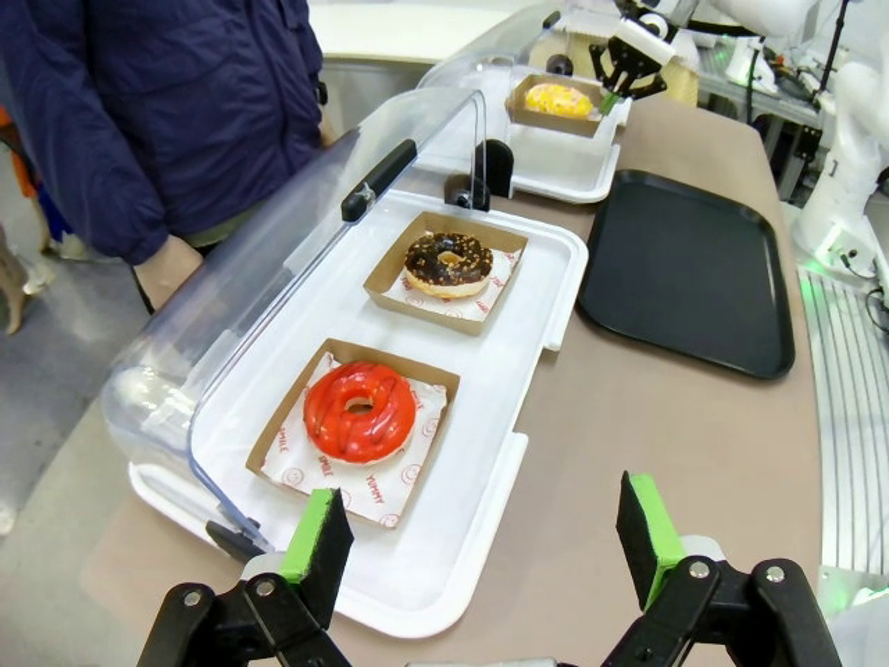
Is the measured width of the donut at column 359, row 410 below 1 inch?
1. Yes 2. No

2

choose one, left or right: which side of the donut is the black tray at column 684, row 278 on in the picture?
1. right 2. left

1

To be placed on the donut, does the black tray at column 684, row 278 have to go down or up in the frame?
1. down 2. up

1

